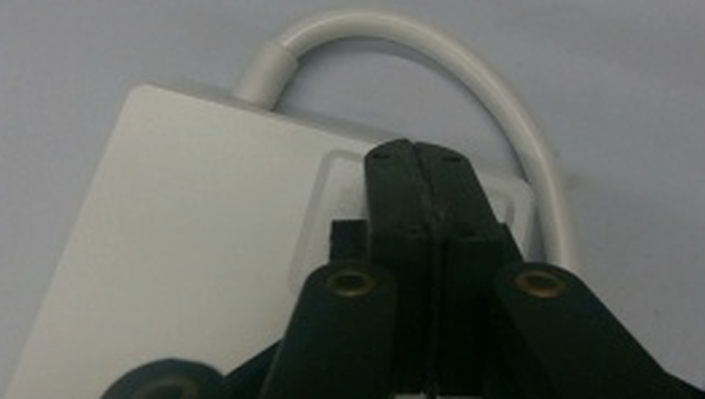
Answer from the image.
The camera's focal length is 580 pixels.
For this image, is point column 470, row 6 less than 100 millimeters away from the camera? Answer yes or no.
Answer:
no
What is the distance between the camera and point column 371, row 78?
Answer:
I'd say 14.4 centimeters.
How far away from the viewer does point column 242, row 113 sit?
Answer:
11.7 centimeters or so.
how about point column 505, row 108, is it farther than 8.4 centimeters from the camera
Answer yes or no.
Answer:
yes
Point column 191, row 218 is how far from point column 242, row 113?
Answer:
About 2.3 centimeters, straight-line.
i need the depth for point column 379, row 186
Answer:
Its depth is about 8.7 centimeters.
